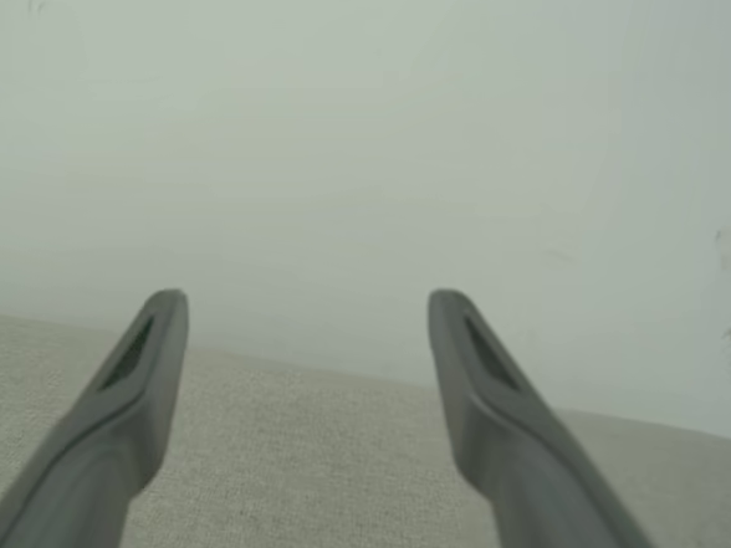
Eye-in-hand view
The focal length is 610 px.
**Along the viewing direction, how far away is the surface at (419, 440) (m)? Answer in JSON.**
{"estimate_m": 0.399}

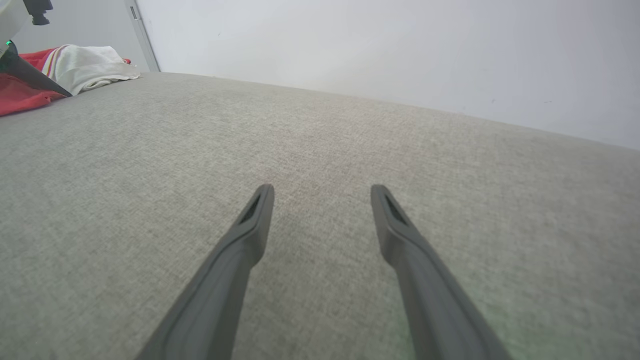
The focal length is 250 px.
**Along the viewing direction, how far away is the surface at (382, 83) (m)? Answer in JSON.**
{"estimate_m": 0.461}

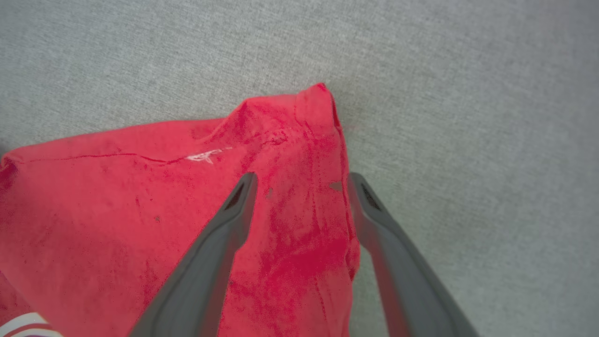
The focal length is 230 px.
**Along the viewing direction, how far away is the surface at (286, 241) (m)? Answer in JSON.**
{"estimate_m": 0.134}

